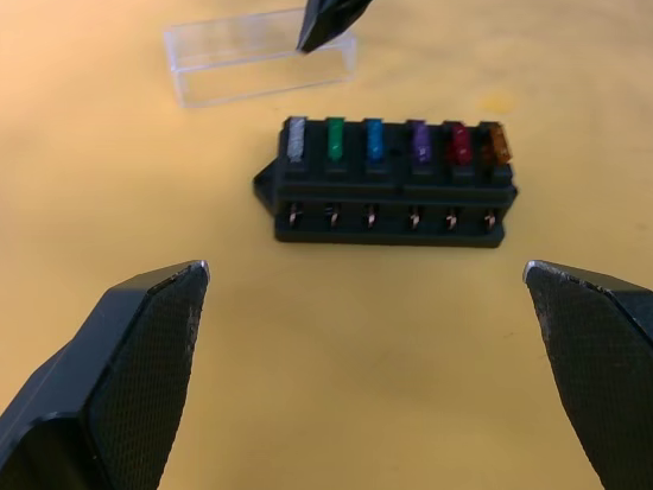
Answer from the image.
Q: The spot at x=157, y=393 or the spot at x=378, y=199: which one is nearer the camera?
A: The spot at x=157, y=393
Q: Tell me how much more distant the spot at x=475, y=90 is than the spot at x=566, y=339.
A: ~179 mm
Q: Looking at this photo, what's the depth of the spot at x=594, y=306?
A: ~79 mm
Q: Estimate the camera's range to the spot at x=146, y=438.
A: ~70 mm
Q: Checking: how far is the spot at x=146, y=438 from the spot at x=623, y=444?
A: ~72 mm
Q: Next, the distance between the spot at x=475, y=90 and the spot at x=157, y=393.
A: ~249 mm
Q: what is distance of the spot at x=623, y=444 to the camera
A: ~71 mm
